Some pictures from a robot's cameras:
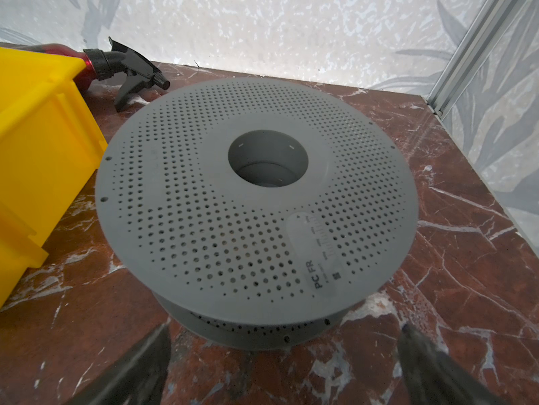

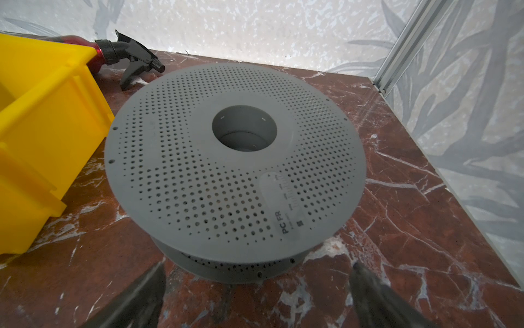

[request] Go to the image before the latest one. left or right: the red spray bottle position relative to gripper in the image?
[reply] left
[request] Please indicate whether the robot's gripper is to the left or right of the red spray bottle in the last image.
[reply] right
